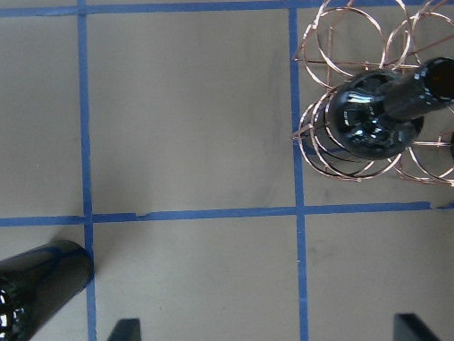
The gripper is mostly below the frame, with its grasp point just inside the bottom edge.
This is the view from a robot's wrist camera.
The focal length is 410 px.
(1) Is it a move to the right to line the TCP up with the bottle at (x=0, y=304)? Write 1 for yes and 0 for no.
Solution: 0
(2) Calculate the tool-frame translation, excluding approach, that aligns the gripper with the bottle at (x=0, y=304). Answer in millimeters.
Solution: left 189 mm; down 55 mm
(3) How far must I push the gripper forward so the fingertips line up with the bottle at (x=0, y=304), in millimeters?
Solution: 148 mm
